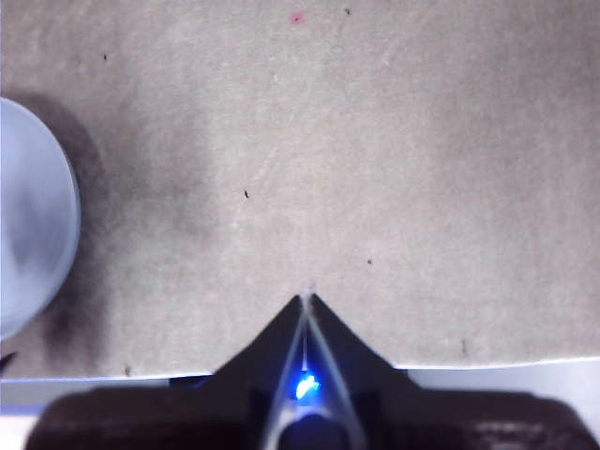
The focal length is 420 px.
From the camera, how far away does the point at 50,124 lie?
352 millimetres

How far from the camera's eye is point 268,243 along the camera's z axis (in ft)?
1.011

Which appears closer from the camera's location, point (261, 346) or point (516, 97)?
point (261, 346)

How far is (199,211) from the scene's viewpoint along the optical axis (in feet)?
1.053

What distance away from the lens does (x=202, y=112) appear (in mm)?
324

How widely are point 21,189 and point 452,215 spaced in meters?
0.343

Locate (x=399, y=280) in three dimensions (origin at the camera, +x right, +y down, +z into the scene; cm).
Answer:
(6.3, 3.9, 28.7)

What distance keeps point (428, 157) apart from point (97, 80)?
0.878 feet

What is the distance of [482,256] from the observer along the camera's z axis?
277mm

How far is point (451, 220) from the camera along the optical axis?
28.3cm

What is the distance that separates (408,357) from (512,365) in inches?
2.53

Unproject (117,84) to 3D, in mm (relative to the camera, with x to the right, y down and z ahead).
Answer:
(-152, -111, 340)

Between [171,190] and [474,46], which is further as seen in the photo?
[171,190]

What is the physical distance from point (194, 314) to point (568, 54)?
31.2 cm

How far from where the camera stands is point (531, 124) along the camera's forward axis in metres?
0.276

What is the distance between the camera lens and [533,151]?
27.5 centimetres

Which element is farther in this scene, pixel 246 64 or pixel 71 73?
pixel 71 73
